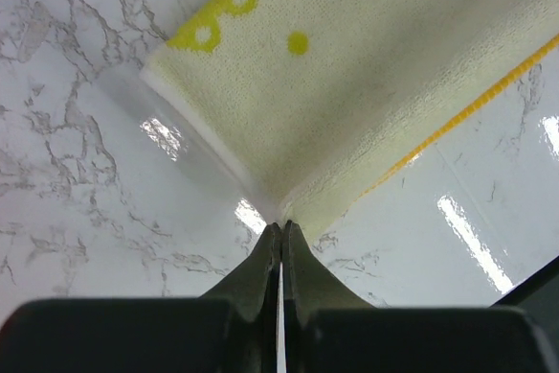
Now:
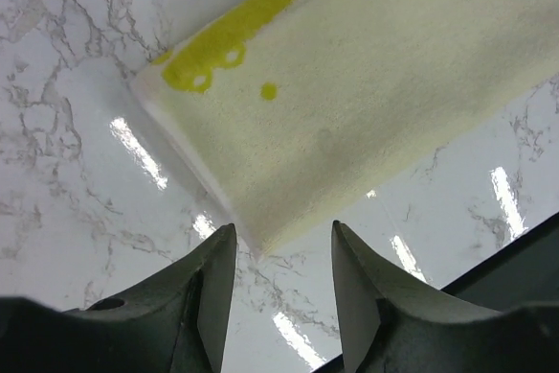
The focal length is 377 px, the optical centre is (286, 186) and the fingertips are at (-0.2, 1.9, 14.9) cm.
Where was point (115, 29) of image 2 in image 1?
[132, 27]
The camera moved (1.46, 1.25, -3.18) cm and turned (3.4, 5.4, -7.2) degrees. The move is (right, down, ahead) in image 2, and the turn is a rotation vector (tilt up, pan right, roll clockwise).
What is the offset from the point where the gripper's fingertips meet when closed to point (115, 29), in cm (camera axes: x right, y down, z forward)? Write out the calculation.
Match in image 1: (132, 27)
Lens distortion: small
Without the rotation = (132, 27) rotated by (-3.4, -5.4, 7.2) degrees = (114, 26)
Parallax in y = 26 − 29 = -3 px, too small to triangulate
Estimated depth ≈ 19.4 cm
Right of the camera ≈ -8.9 cm
Down from the camera ≈ -8.2 cm
From the fingertips = (right, down, depth) − fingertips = (-8.9, -8.2, 19.4) − (-0.2, 1.9, 14.9) = (-8.7, -10.1, 4.5) cm
Between the fingers? no
